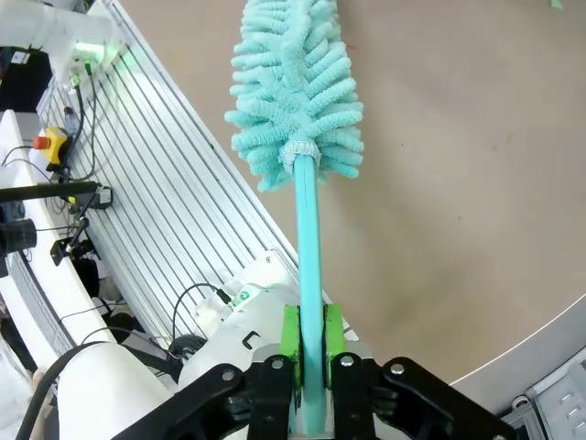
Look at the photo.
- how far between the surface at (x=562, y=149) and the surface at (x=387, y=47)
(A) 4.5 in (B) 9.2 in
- (B)
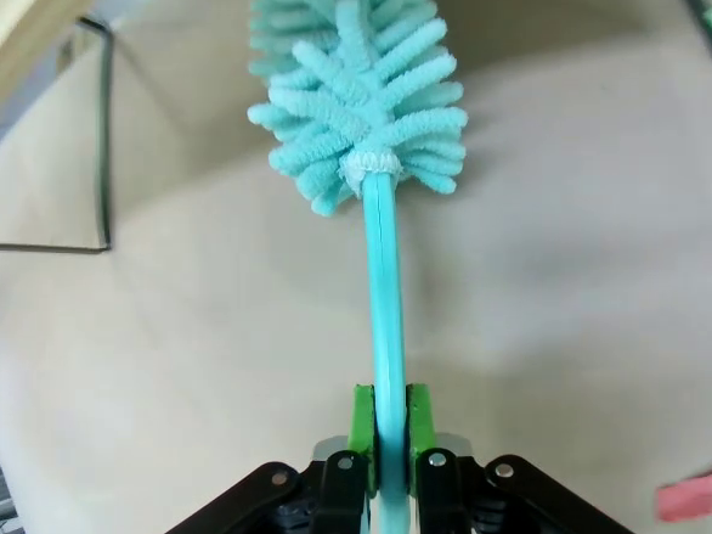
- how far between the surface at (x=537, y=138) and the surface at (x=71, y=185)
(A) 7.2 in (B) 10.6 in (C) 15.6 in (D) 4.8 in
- (C)
